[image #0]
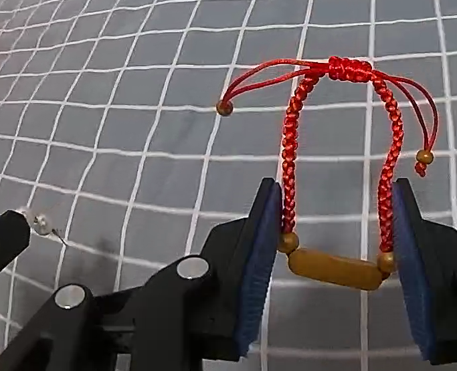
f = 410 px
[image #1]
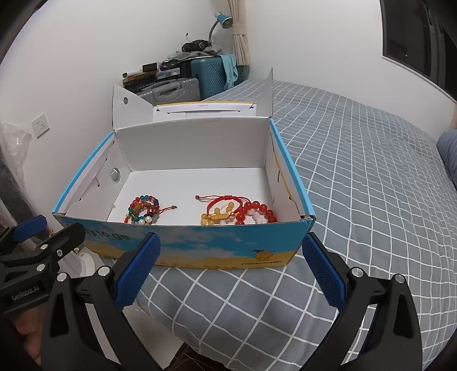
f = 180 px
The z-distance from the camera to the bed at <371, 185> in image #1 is 342 mm.
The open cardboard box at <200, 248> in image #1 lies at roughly 175 mm from the camera.
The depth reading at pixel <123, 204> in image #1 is 313 mm.
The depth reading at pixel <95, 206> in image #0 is 280 mm.
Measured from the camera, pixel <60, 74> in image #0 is 356 mm away.
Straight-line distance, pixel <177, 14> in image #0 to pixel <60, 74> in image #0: 125 mm.
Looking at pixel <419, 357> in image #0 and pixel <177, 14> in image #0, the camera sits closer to pixel <419, 357> in image #0.
